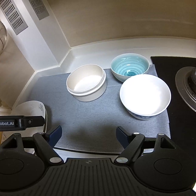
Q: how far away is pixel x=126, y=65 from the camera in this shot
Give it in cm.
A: Approximately 36.2 centimetres.
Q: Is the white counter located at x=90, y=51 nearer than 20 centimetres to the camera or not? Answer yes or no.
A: No.
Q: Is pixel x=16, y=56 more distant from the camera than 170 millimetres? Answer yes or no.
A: Yes.
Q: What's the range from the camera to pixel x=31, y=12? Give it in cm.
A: It's 26.4 centimetres away.
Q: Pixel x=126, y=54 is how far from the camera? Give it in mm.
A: Somewhere near 354 millimetres.
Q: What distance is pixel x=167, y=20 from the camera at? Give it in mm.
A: Around 321 millimetres.
